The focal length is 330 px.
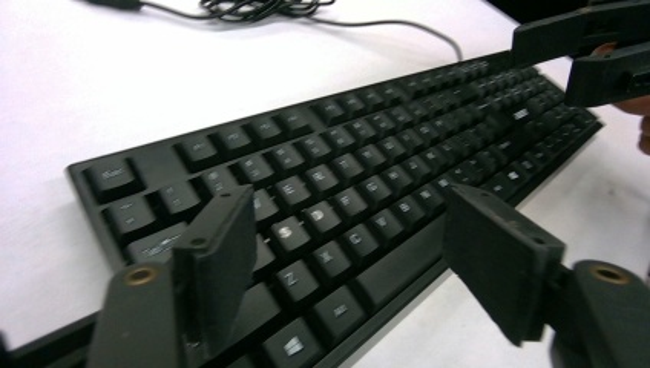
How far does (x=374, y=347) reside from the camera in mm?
149

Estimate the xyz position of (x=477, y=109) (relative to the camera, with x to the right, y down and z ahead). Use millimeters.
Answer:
(123, -60, 267)

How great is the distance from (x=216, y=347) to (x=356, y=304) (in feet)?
0.253

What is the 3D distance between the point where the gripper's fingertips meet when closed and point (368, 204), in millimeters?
64

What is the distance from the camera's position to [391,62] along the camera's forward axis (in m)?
0.318

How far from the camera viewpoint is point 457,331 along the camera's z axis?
16.6cm

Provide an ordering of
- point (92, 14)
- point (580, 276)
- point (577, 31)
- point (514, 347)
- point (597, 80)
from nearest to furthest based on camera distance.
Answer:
point (580, 276), point (597, 80), point (514, 347), point (577, 31), point (92, 14)

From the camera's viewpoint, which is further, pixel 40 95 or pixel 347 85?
pixel 347 85

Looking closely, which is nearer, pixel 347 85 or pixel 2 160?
pixel 2 160

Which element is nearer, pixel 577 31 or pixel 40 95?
pixel 40 95

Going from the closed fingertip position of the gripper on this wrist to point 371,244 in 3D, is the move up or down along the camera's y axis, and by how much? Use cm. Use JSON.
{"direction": "down", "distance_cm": 2.1}

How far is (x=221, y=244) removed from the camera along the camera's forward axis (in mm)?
73

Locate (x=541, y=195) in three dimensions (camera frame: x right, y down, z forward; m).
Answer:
(0.170, 0.009, 0.259)

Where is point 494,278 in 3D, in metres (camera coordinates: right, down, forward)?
(0.041, 0.023, 0.080)

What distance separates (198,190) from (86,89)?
105mm

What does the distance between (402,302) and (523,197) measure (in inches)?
5.26

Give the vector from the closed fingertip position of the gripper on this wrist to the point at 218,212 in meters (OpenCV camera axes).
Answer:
(-0.036, 0.000, -0.031)

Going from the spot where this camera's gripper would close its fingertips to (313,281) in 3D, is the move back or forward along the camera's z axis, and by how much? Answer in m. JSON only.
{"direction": "forward", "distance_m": 0.026}

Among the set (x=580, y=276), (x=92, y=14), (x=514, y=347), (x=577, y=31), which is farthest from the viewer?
(x=92, y=14)

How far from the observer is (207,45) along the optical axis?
0.250 m

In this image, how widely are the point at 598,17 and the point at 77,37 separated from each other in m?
0.324

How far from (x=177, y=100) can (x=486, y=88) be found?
0.834ft

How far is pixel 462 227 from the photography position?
0.092 m

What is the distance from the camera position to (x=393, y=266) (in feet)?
0.515

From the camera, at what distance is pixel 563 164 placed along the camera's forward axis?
29.5 cm

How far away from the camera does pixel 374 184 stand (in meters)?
0.181

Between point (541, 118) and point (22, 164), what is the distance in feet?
1.211
